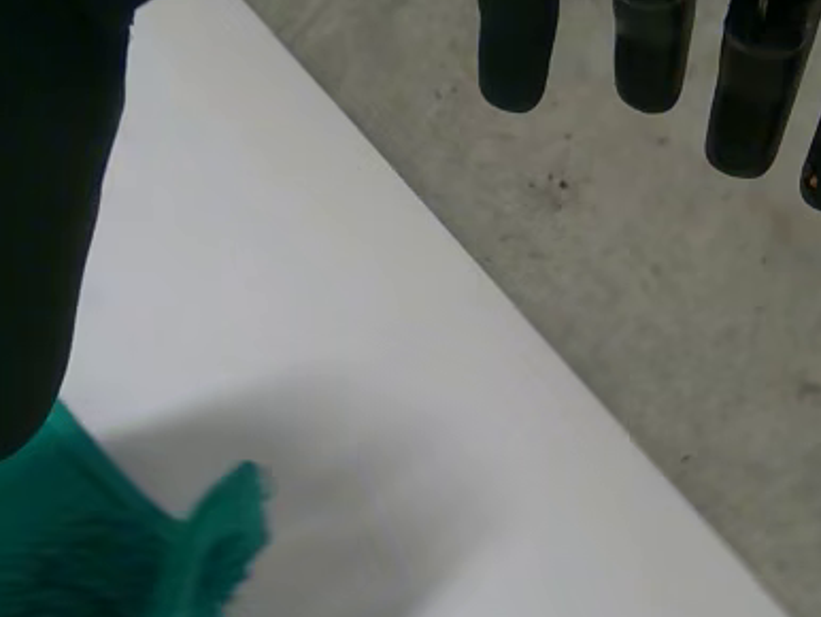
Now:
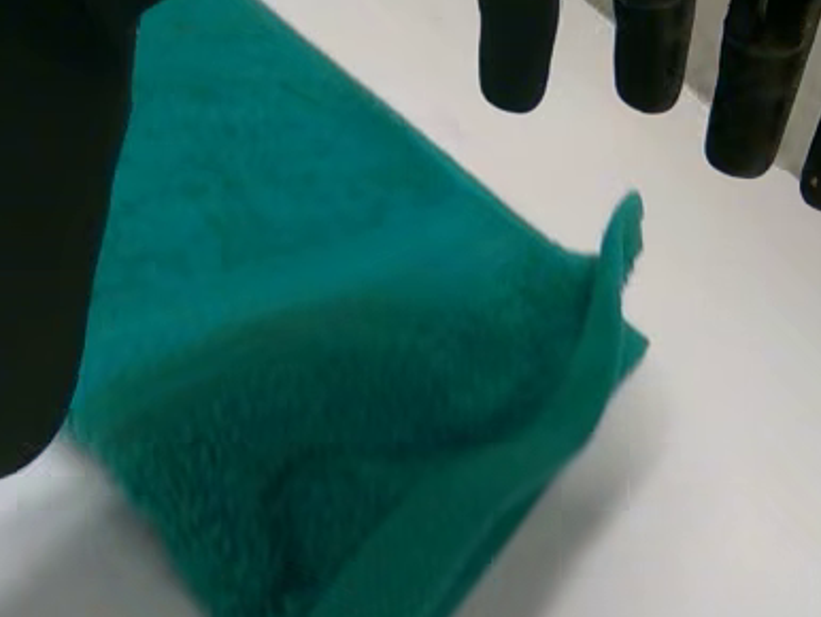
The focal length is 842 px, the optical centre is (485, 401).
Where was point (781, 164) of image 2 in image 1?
[562, 357]
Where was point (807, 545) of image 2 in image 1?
out of view
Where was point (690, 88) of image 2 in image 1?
[473, 257]
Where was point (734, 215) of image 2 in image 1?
[492, 423]
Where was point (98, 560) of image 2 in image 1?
out of view
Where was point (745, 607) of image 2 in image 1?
out of view
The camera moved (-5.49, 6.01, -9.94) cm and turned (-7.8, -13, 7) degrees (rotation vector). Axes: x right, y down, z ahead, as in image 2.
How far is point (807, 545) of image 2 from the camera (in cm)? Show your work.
Same point in image 1: out of view, so can't triangulate
Estimated depth: about 28.6 cm
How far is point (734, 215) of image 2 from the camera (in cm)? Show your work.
Same point in image 1: (492, 423)
Lens distortion: small
Corrected for the turn = (492, 423) rotated by (7.8, 13, -7) degrees = (683, 294)
Shift in y = 294 - 215 = 79 px
Pixels from centre = 294 - 401 = -107 px
Depth = (focal length * move down - pixels from centre * move ahead) / shift = (842 * 6.01 - (-107) * (-9.94)) / 79 = (5060.42 - 1063.58) / 79 = 3996.84 / 79 = 50.6 cm
